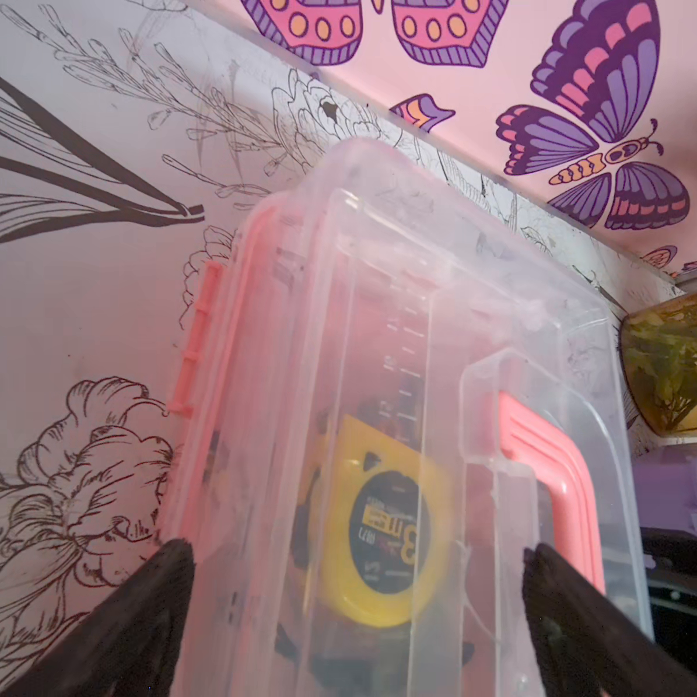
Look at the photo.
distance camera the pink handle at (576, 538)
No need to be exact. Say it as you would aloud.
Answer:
Thirteen centimetres.
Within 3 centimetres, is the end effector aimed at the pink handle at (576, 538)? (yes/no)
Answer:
No.
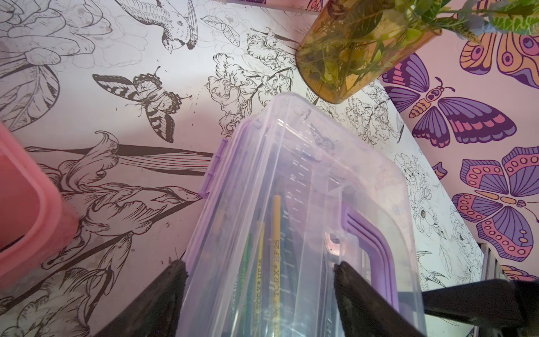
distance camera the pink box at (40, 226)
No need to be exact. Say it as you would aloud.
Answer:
Nine centimetres.
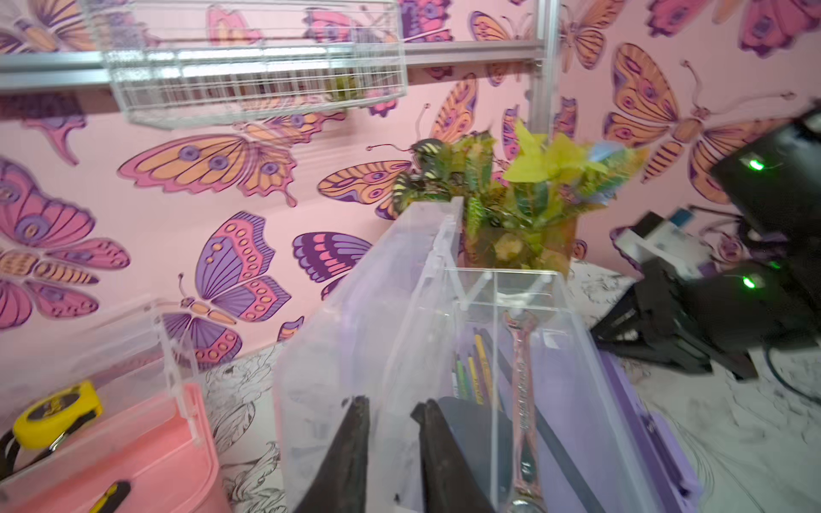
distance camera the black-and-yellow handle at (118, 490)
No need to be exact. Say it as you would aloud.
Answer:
Twenty-nine centimetres.
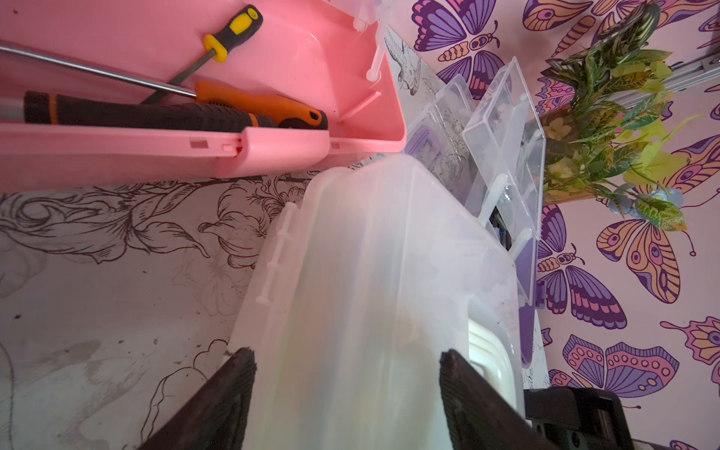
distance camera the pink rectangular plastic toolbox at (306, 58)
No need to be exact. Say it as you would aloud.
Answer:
Twenty-five centimetres.
